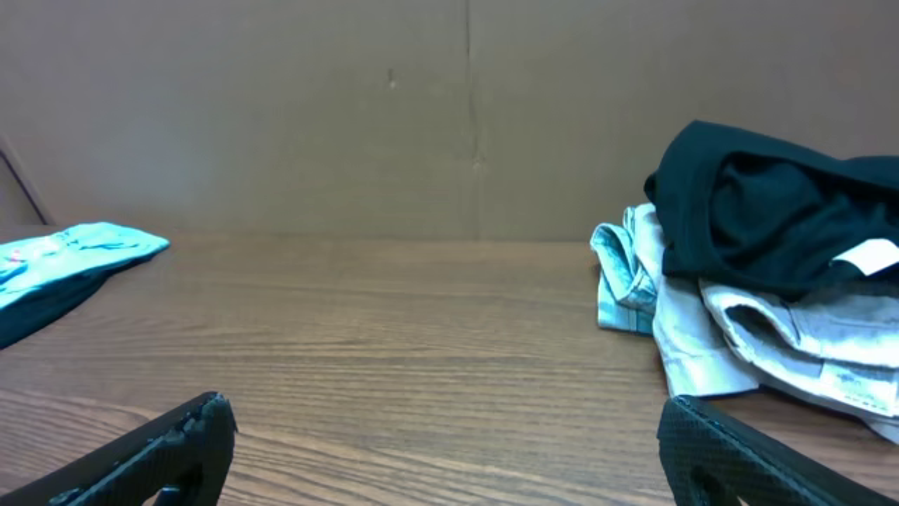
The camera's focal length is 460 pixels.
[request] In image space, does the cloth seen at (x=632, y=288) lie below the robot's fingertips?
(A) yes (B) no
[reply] B
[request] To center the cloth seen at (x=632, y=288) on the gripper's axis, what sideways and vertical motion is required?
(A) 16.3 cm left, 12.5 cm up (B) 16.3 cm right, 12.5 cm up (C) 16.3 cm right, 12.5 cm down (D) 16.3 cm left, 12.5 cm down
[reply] C
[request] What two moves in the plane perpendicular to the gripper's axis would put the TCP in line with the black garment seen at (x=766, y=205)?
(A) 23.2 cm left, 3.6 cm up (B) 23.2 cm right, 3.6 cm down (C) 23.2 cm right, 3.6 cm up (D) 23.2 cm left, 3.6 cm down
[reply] B
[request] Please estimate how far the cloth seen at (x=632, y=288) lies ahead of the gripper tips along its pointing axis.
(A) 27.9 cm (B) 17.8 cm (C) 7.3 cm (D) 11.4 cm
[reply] A
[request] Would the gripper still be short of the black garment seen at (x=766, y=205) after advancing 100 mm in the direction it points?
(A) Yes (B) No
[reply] A
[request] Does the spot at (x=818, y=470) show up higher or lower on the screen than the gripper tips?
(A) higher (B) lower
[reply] B
